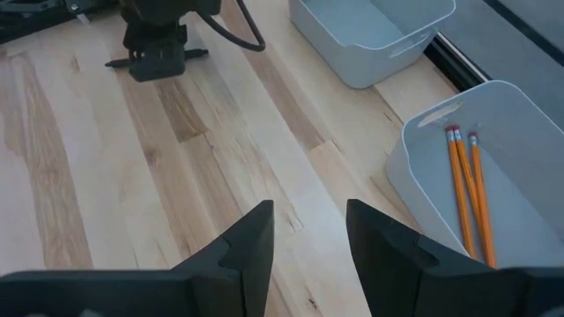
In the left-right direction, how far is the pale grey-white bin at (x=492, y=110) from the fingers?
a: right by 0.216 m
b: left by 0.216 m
a
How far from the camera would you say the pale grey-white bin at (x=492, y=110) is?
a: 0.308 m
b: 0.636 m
a
